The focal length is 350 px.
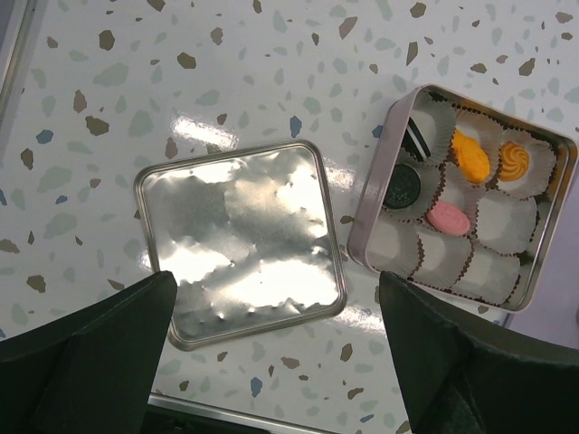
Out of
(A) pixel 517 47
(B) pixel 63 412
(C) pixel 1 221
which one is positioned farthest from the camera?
(A) pixel 517 47

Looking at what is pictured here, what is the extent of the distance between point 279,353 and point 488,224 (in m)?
0.266

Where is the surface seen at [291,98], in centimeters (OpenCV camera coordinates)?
(-0.4, -12.4, 35.7)

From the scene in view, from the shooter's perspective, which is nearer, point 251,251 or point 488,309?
point 251,251

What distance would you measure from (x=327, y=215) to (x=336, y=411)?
0.215m

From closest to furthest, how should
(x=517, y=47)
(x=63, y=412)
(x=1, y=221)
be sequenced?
(x=63, y=412) < (x=1, y=221) < (x=517, y=47)

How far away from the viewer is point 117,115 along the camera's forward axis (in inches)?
13.24

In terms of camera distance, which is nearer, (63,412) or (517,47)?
(63,412)

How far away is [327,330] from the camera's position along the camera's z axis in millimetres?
376

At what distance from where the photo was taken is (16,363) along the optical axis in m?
0.063

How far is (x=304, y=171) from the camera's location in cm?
36.1

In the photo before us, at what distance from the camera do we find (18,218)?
330 millimetres

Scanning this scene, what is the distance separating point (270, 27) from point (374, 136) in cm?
15.2

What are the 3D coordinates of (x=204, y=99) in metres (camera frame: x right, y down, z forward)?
(-0.090, -0.119, 0.346)

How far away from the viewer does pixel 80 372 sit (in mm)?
81

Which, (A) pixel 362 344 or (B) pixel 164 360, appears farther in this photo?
(A) pixel 362 344

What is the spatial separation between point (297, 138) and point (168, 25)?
0.164m

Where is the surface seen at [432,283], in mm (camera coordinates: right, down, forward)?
(140, 65, 358)

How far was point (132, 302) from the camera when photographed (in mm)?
108

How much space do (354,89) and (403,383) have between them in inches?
12.33

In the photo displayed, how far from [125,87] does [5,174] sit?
0.138 metres

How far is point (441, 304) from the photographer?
104 millimetres

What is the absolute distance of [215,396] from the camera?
1.195 ft
